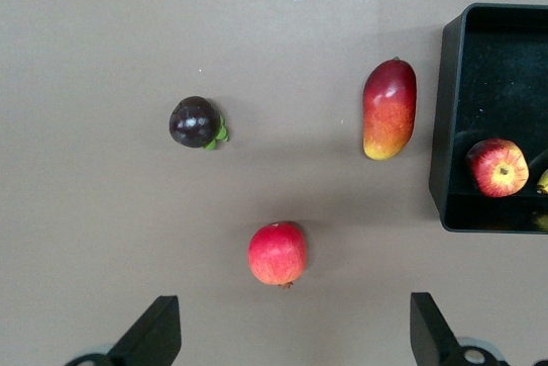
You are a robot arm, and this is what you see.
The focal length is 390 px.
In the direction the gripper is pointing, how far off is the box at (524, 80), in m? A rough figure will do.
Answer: 0.34 m
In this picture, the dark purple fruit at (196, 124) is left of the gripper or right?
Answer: left
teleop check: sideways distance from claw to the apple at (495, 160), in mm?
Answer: 210 mm to the right
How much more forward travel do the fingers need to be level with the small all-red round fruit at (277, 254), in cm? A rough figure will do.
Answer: 31 cm
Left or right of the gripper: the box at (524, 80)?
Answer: right
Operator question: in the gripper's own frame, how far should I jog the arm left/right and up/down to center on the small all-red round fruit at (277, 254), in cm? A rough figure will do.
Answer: 5 cm to the left, 9 cm down
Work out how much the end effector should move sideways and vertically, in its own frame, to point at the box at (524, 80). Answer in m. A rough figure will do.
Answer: 0.26 m to the right, 0.13 m up
